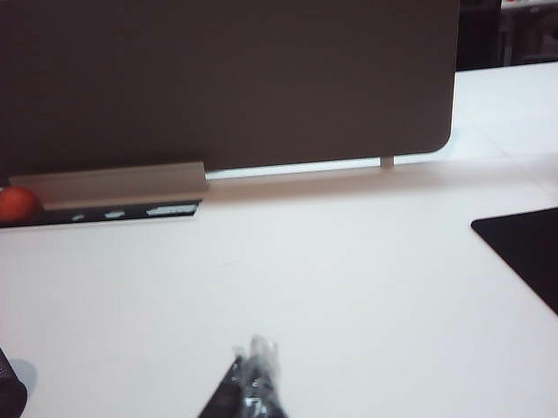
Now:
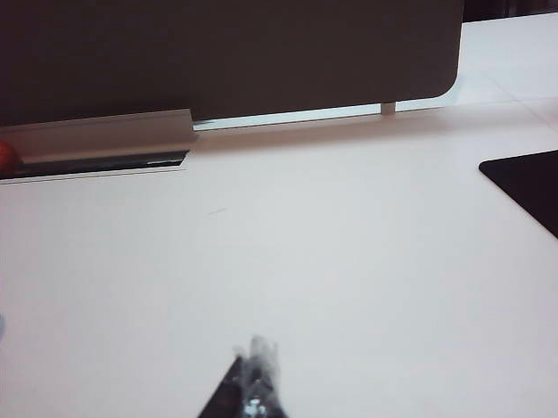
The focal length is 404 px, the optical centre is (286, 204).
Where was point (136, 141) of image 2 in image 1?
[152, 190]
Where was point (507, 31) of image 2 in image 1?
[500, 83]
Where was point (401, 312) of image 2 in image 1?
[399, 368]
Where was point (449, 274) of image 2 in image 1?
[443, 332]
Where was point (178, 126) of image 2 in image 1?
[192, 176]
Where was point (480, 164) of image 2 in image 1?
[472, 222]
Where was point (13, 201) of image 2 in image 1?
[37, 249]
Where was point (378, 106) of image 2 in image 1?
[377, 159]
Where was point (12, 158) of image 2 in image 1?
[34, 204]
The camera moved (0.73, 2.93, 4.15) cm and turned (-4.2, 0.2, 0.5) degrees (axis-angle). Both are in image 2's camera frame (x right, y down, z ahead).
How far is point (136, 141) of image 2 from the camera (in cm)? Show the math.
In image 1: (152, 190)
Lens distortion: small
With the camera's turn undone = (152, 190) rotated by (4.2, -0.2, -0.5) degrees = (149, 161)
Parallax in y = 161 - 141 = 20 px
Pixels from centre = 161 - 204 = -43 px
Depth = (focal length * move down - pixels from centre * move ahead) / parallax = (404 * 2.93 - (-43) * 4.15) / 20 = (1183.72 - (-178.45)) / 20 = 1362.17 / 20 = 68.1 cm
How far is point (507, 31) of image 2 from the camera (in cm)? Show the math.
In image 1: (500, 83)
Lens distortion: small
With the camera's turn undone = (500, 83) rotated by (4.2, -0.2, -0.5) degrees = (502, 48)
Parallax in y = 48 - 31 = 17 px
Pixels from centre = 48 - 204 = -156 px
Depth = (focal length * move down - pixels from centre * move ahead) / parallax = (404 * 2.93 - (-156) * 4.15) / 17 = (1183.72 - (-647.4)) / 17 = 1831.12 / 17 = 107.7 cm
